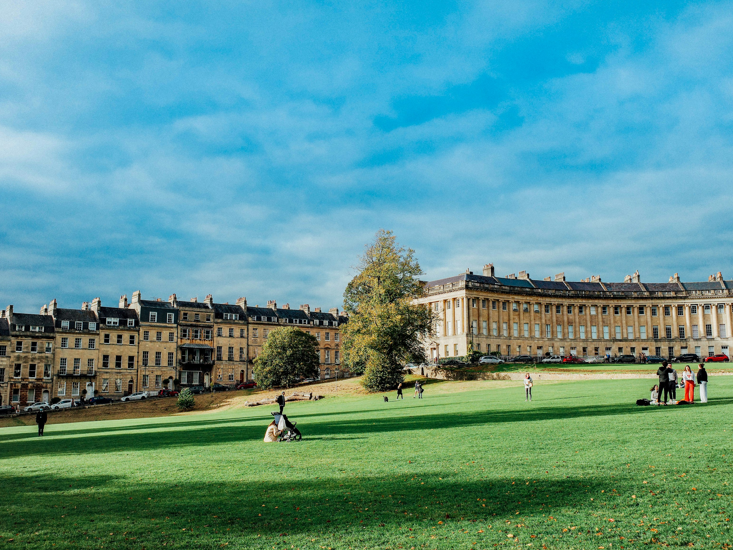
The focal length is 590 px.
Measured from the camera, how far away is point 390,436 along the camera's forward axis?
21.0 m

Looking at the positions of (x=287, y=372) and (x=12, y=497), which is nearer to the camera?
(x=12, y=497)

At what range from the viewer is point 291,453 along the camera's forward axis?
17640 mm

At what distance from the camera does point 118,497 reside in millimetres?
12483

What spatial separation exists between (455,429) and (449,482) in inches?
359

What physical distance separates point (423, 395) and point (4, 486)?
40.0 m

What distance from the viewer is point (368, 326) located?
5950 cm

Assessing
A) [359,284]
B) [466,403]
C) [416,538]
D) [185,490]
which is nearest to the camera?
[416,538]

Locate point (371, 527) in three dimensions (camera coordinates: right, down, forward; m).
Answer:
(0.08, 4.16, 9.55)

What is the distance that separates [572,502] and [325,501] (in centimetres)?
461

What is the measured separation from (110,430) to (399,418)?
1837 cm

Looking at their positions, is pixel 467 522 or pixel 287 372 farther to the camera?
pixel 287 372

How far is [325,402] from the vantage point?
52.4 meters

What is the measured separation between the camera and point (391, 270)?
63.5 m

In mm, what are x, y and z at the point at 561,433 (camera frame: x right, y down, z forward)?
(6281, 5119, 18604)

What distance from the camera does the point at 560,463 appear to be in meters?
13.5

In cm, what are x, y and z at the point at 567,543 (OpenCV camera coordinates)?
(295, 394, 842)

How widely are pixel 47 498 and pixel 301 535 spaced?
22.3 ft

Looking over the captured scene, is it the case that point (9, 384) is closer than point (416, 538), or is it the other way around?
point (416, 538)

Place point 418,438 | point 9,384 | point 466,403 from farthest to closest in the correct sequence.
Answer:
1. point 9,384
2. point 466,403
3. point 418,438

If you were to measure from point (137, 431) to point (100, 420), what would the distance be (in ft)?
92.8

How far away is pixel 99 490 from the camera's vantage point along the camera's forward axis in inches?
527

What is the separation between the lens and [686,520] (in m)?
9.08
